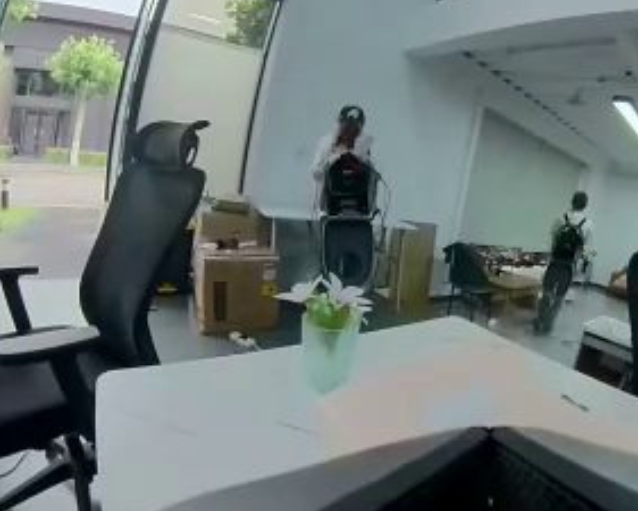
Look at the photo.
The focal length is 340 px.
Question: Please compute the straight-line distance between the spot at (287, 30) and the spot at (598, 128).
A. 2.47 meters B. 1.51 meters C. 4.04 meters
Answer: C

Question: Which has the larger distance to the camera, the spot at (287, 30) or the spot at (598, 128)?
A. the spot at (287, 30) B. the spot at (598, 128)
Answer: B

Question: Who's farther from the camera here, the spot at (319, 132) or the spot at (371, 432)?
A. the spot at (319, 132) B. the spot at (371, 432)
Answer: A

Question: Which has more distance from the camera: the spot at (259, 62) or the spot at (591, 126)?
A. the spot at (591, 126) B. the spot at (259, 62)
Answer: A

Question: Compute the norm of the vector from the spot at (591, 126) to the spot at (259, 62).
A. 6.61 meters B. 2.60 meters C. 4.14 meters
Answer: C

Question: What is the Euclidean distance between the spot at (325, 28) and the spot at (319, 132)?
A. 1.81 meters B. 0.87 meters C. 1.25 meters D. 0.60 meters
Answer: B

